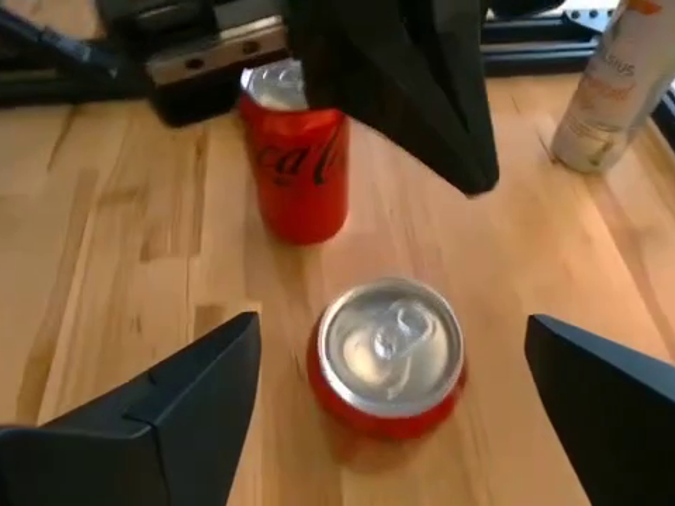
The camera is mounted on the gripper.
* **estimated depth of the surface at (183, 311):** 31.7cm
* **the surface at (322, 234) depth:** 32.8cm
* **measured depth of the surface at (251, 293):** 32.4cm
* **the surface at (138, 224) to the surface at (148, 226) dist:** 0.9cm
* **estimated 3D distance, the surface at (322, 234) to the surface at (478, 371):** 14.1cm
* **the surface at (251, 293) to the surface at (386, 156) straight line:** 16.5cm
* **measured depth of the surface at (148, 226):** 35.7cm
